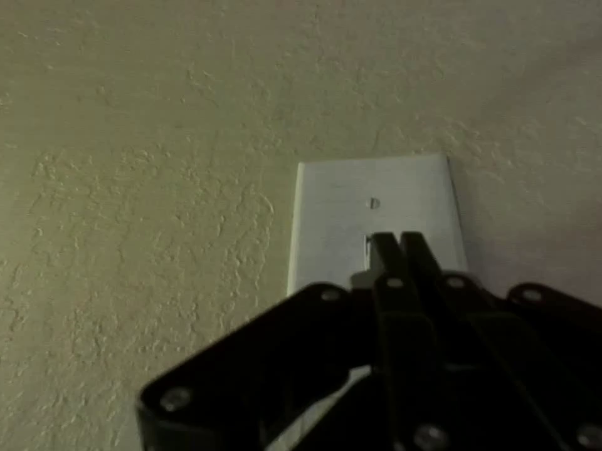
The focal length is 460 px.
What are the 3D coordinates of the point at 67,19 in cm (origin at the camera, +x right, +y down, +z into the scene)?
(-20.4, -18.1, 41.2)

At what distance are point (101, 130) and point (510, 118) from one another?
25.5 centimetres

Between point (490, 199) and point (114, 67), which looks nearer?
point (490, 199)

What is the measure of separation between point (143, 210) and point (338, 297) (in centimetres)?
17.5

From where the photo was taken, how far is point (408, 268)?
139mm

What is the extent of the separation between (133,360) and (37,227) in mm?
113

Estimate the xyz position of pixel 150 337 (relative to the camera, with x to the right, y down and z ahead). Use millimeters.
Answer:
(-69, 52, 214)

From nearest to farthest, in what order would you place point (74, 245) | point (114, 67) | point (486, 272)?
point (486, 272) → point (74, 245) → point (114, 67)

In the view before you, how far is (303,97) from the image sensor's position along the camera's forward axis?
11.53 inches

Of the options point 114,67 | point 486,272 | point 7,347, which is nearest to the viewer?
point 486,272

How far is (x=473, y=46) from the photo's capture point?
29.2cm

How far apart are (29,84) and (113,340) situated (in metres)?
0.247

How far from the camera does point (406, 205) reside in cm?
22.8

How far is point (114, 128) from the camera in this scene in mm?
309

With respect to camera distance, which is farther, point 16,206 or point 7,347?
point 16,206

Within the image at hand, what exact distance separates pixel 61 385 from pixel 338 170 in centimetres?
16.8

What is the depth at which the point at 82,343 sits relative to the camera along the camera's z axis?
0.719 feet

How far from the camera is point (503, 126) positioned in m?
0.248

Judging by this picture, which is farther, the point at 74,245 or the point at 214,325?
the point at 74,245

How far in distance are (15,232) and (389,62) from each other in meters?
0.247

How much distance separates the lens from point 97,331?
221 mm

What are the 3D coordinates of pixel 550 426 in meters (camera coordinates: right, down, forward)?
(0.039, 0.032, 0.071)

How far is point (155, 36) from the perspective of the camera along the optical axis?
0.370 metres
